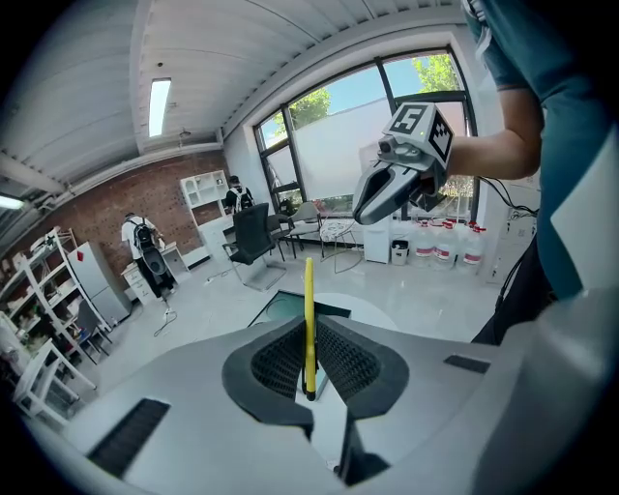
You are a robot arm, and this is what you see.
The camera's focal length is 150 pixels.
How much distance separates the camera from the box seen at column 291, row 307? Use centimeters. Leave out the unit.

45.1

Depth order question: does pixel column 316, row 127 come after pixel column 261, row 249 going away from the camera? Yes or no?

Yes

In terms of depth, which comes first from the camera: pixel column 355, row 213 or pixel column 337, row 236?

pixel column 355, row 213

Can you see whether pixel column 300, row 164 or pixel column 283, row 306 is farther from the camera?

pixel column 300, row 164

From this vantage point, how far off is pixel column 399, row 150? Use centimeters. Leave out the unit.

15.8

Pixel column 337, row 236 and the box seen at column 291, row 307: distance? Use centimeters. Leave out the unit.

141.9

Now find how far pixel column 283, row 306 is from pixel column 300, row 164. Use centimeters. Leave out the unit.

300.1

